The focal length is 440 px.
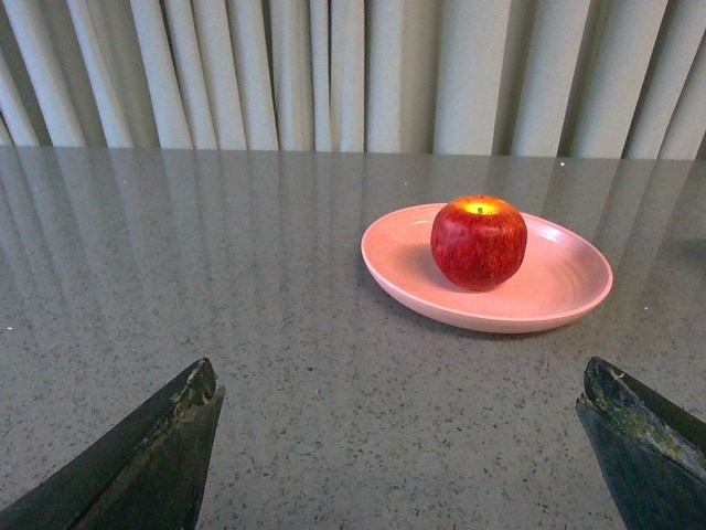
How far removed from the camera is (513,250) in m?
0.314

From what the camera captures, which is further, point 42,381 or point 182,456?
point 42,381

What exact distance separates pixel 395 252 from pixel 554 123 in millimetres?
460

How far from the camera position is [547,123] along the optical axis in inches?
26.99

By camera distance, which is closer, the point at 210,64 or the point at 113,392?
the point at 113,392

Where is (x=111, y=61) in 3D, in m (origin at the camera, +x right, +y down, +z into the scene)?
(-0.371, -0.324, 0.673)

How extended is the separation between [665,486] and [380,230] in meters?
0.329

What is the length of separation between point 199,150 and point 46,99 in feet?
0.801

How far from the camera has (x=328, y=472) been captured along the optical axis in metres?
0.210

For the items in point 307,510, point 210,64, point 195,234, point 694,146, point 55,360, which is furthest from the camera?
point 694,146

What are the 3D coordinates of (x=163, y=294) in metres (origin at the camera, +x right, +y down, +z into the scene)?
(-0.148, 0.018, 0.344)

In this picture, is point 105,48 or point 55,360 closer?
point 55,360

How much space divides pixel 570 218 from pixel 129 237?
0.479 m

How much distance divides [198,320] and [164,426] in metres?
0.252

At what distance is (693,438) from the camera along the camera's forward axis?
0.072 m

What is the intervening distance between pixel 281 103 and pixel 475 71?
0.298 metres

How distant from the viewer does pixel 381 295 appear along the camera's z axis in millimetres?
347

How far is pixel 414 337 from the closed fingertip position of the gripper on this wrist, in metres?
0.204

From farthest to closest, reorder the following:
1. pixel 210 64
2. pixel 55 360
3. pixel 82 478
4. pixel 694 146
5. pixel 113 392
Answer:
1. pixel 694 146
2. pixel 210 64
3. pixel 55 360
4. pixel 113 392
5. pixel 82 478

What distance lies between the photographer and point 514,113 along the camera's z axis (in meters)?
0.714

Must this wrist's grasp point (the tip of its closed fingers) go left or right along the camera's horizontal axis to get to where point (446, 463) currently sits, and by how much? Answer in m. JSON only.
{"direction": "right", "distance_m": 0.037}

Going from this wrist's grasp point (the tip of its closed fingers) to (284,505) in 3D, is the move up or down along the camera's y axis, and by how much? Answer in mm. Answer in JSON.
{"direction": "down", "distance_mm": 83}

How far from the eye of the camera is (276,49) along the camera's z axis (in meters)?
0.647

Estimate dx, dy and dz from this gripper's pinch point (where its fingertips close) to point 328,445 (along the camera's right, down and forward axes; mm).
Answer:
(-21, 67, 121)

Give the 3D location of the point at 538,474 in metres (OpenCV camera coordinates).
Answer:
(0.090, 0.098, 0.211)

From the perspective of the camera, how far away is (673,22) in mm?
617

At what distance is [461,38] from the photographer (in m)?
0.629
